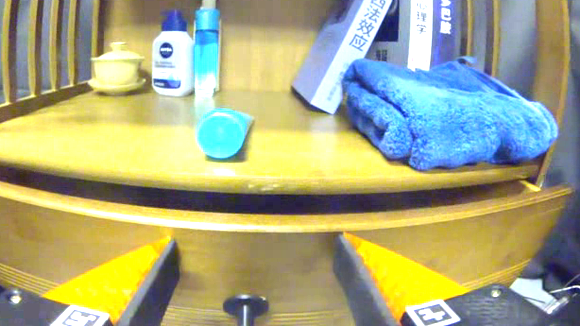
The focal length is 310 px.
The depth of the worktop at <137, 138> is 0.23 m.
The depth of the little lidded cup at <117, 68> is 0.37 m.
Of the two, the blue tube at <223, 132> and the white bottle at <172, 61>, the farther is the white bottle.
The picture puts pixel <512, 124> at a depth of 0.19 m.
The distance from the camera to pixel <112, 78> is 0.38 m.
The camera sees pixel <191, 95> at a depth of 0.43 m.
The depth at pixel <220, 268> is 0.15 m.
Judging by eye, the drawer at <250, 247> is 0.15 m from the camera.
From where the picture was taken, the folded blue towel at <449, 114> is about 0.20 m away.
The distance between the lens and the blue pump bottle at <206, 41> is 0.40 m.
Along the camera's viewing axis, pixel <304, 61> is 0.49 m out.
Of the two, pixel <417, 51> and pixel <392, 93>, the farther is pixel <417, 51>.
